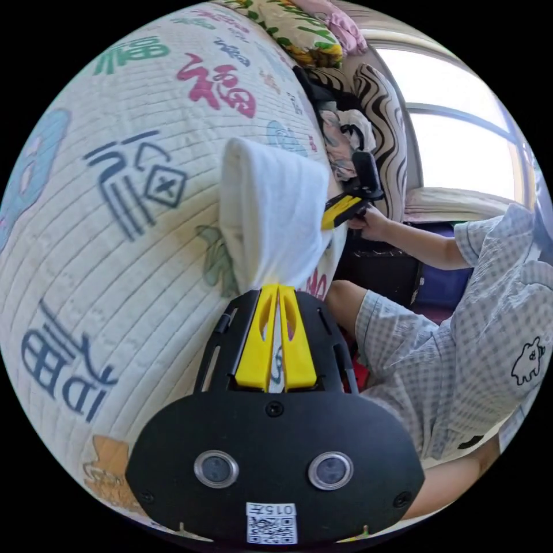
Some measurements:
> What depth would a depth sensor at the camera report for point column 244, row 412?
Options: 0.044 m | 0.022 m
0.044 m
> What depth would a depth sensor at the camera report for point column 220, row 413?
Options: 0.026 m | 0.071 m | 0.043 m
0.043 m
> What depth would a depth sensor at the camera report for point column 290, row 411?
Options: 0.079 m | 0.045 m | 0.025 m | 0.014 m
0.045 m
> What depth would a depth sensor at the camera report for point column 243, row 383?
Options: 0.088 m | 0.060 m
0.060 m
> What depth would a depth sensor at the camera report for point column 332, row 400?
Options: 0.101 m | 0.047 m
0.047 m
